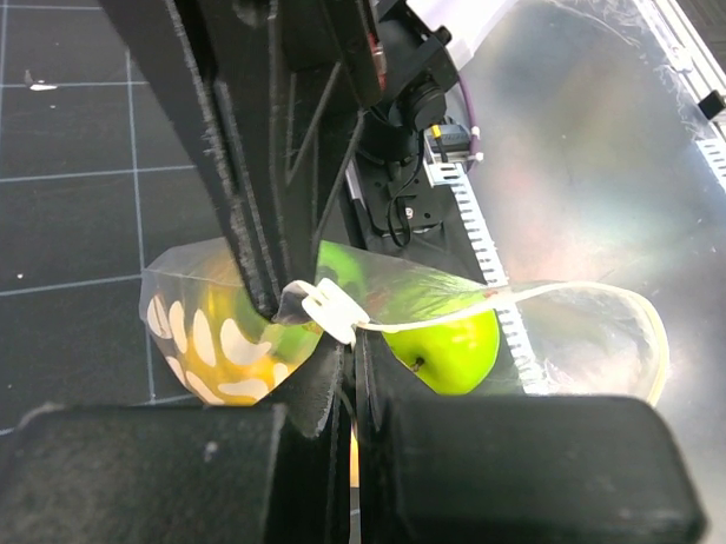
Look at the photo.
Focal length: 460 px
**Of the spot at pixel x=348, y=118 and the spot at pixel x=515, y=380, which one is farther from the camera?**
The spot at pixel x=515, y=380.

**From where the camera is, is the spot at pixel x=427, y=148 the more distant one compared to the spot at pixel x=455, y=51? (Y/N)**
Y

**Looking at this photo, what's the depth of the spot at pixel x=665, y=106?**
Looks like 0.603m.

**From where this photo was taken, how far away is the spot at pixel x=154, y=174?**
I'd say 0.417m.

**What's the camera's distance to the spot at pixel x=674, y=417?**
About 0.422m.

